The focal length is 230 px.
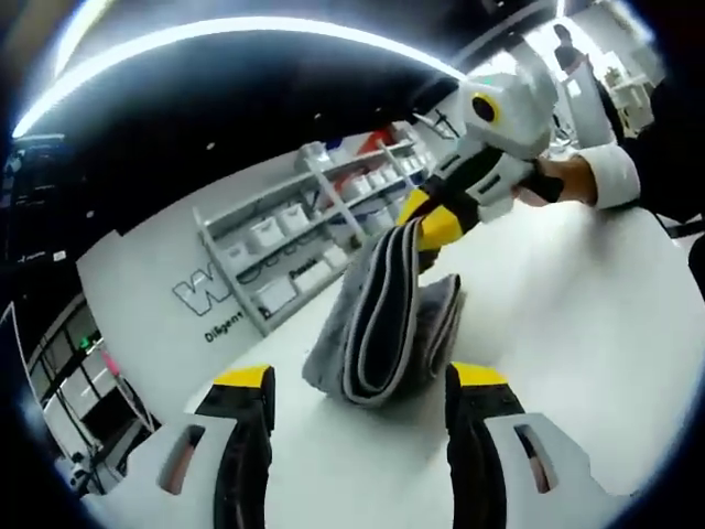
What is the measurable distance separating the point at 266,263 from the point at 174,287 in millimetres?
1204

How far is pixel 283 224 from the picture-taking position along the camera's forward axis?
2.319 meters

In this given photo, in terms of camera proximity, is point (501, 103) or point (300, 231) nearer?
point (501, 103)

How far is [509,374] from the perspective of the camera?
130 millimetres

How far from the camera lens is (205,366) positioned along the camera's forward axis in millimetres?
1988

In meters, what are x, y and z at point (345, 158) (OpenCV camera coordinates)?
(-0.171, -1.520, 3.162)

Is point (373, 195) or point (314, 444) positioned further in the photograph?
point (373, 195)

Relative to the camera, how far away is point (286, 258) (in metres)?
2.915

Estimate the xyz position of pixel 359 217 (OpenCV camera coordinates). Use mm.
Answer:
(42, -725, 3732)

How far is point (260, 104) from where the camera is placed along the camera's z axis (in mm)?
2083

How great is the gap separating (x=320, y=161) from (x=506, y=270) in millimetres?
3006

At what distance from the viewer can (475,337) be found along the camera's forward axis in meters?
0.196

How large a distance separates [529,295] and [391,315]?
15.3 centimetres

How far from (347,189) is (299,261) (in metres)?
1.213

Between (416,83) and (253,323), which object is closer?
(253,323)

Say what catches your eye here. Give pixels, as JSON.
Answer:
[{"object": "white sleeve", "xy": [614, 176]}, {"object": "smooth white tabletop", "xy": [595, 331]}]

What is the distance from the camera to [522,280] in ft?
0.704

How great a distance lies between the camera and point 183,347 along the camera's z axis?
1903 mm
